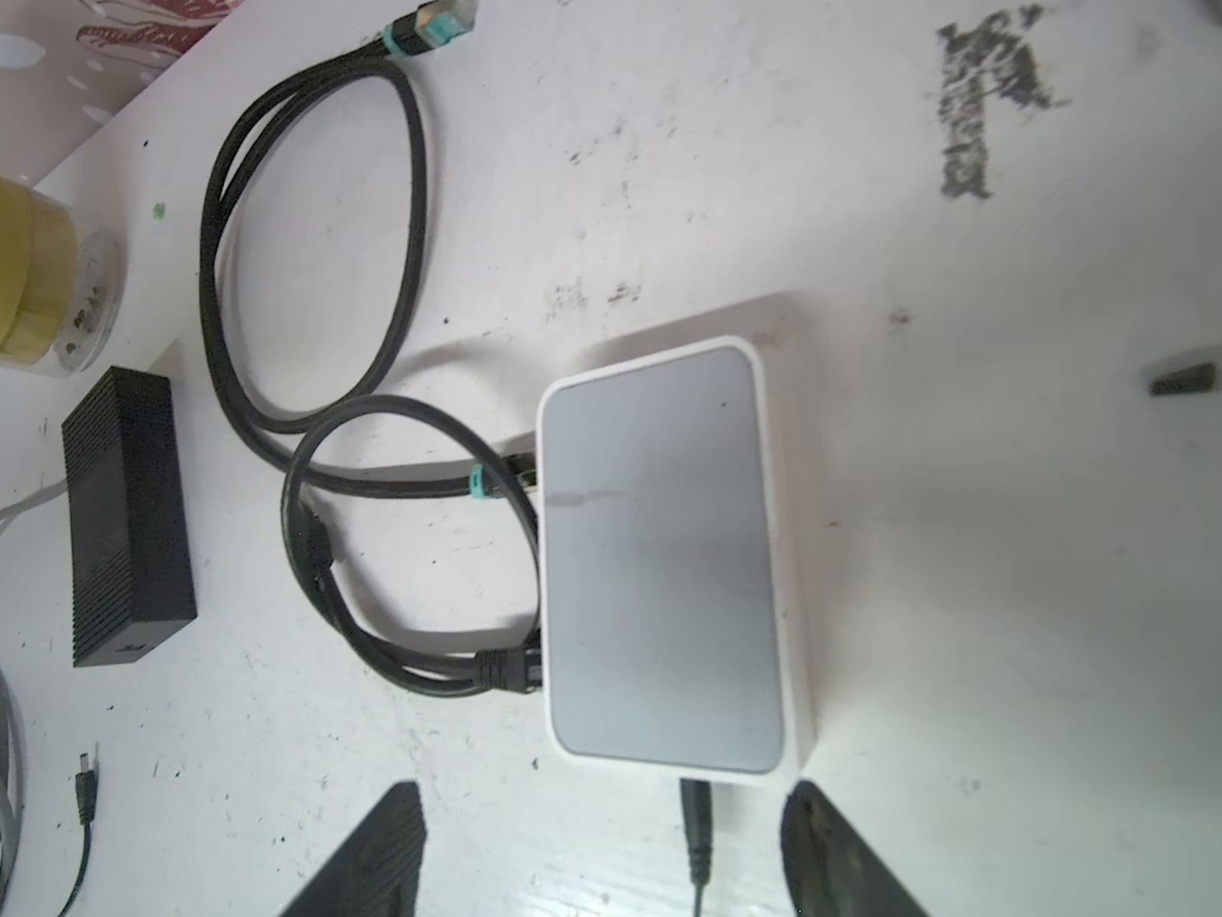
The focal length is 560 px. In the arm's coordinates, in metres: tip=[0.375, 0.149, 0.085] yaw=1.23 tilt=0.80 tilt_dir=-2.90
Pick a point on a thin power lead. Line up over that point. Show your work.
Thin power lead: pixel (695, 829)
Spot straight below the gripper: (701, 743)
Error right in the picture ~ -0.005 m
Error up in the picture ~ -0.022 m
Picture right, in the arm's axes = (cos(yaw), sin(yaw)) = (cos(1.23), sin(1.23)) = (0.334, 0.942)
Picture up, in the arm's axes = (-sin(yaw), cos(yaw)) = (-0.942, 0.334)
Move = error right * picture right + error up * picture up = -0.005 * (0.334, 0.942) + (-0.022) * (-0.942, 0.334) = (0.019, -0.012) m
Goal = tip + move = (0.375, 0.149) + (0.019, -0.012) = (0.394, 0.137) m
Distance to move = sqrt(0.019**2 + (-0.012)**2) = 0.022 m
Already lined up (within 0.02 m)? 0.022 >= 0.02, so no
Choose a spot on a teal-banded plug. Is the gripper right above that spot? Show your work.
Teal-banded plug: pixel (491, 481)
Spot straight below the gripper: (701, 743)
Error right in the picture ~ -0.071 m
Error up in the picture ~ 0.068 m
Picture right, in the arm's axes = (cos(yaw), sin(yaw)) = (cos(1.23), sin(1.23)) = (0.334, 0.942)
Picture up, in the arm's axes = (-sin(yaw), cos(yaw)) = (-0.942, 0.334)
Move = error right * picture right + error up * picture up = -0.071 * (0.334, 0.942) + 0.068 * (-0.942, 0.334) = (-0.088, -0.044) m
Goal = tip + move = (0.375, 0.149) + (-0.088, -0.044) = (0.287, 0.105) m
Distance to move = sqrt((-0.088)**2 + (-0.044)**2) = 0.098 m
Lined up (within 0.02 m)? 0.098 >= 0.02, so no
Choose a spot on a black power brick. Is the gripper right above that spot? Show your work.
Black power brick: pixel (125, 516)
Spot straight below the gripper: (701, 743)
Error right in the picture ~ -0.299 m
Error up in the picture ~ 0.072 m
Picture right, in the arm's axes = (cos(yaw), sin(yaw)) = (cos(1.23), sin(1.23)) = (0.334, 0.942)
Picture up, in the arm's axes = (-sin(yaw), cos(yaw)) = (-0.942, 0.334)
Move = error right * picture right + error up * picture up = -0.299 * (0.334, 0.942) + 0.072 * (-0.942, 0.334) = (-0.168, -0.258) m
Goal = tip + move = (0.375, 0.149) + (-0.168, -0.258) = (0.207, -0.109) m
Distance to move = sqrt((-0.168)**2 + (-0.258)**2) = 0.308 m
Lined up (within 0.02 m)? 0.308 >= 0.02, so no
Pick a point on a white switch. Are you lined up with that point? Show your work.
White switch: pixel (664, 552)
Spot straight below the gripper: (701, 743)
Error right in the picture ~ -0.008 m
Error up in the picture ~ 0.044 m
Picture right, in the arm's axes = (cos(yaw), sin(yaw)) = (cos(1.23), sin(1.23)) = (0.334, 0.942)
Picture up, in the arm's axes = (-sin(yaw), cos(yaw)) = (-0.942, 0.334)
Move = error right * picture right + error up * picture up = -0.008 * (0.334, 0.942) + 0.044 * (-0.942, 0.334) = (-0.044, 0.007) m
Goal = tip + move = (0.375, 0.149) + (-0.044, 0.007) = (0.331, 0.156) m
Distance to move = sqrt((-0.044)**2 + 0.007**2) = 0.045 m
Lined up (within 0.02 m)? 0.045 >= 0.02, so no
